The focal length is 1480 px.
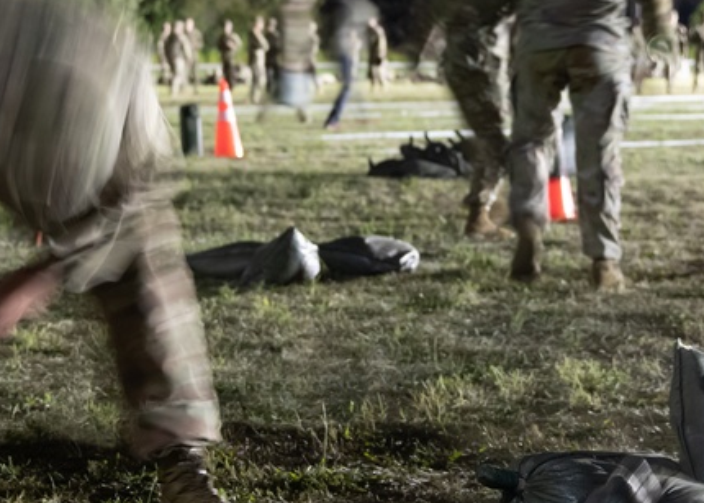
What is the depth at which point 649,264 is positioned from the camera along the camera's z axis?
7.84 metres

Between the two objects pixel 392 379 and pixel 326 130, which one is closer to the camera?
pixel 392 379

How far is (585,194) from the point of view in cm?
700

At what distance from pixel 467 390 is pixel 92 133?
220 centimetres

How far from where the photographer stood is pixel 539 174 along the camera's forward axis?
7.20 m

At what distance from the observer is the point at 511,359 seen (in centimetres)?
557

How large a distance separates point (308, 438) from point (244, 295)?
2.38m

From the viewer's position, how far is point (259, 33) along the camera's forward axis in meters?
29.4

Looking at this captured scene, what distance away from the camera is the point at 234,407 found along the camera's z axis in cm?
494

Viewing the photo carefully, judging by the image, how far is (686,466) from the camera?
3.66 metres

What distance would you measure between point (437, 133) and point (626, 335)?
12.7 metres

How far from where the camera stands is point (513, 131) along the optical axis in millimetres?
7261

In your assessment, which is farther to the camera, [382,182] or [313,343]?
[382,182]

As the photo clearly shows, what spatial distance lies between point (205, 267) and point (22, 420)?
105 inches

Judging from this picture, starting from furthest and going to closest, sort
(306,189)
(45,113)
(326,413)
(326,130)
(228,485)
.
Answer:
(326,130), (306,189), (326,413), (228,485), (45,113)

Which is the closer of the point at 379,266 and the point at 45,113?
the point at 45,113

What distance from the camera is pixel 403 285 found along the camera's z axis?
23.7 ft

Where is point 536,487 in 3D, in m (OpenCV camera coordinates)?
(0.45, 0.57, 3.66)

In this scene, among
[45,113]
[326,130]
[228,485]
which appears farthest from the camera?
[326,130]

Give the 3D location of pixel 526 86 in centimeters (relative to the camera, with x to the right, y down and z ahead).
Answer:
(84, -80, 715)

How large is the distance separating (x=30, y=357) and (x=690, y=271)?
353cm

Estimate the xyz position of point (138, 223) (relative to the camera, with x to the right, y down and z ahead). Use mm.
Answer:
(-497, -65, 3430)

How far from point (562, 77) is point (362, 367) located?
222cm
